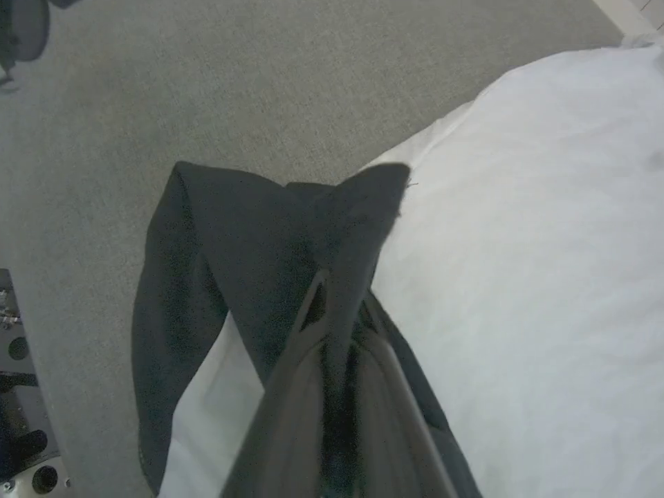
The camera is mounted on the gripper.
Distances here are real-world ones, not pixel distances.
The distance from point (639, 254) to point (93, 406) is 302 mm.
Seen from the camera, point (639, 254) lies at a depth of 188 mm.
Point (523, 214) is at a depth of 187 mm.
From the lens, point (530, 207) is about 189 mm away.
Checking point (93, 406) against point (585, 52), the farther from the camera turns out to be point (585, 52).
